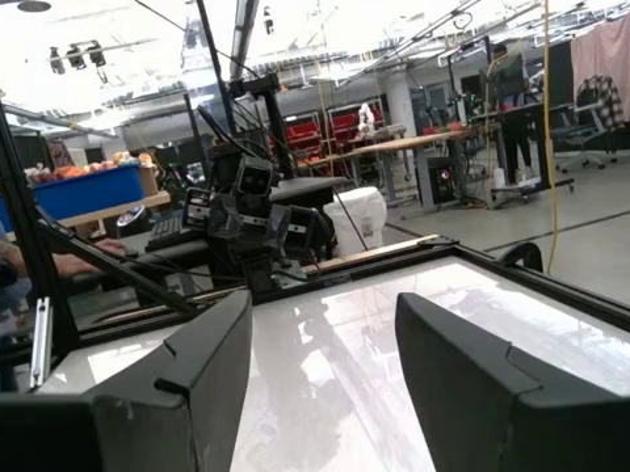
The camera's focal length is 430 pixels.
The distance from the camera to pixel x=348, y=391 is forty-six centimetres.
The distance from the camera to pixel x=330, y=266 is eighty-seven centimetres.
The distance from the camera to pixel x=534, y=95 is four hundred seventy-one centimetres.
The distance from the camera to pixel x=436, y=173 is four hundred eighty-nine centimetres.
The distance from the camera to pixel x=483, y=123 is four hundred seventy-three centimetres.
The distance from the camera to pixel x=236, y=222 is fifty-eight centimetres.
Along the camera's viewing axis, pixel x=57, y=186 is one hundred ninety-five centimetres out.
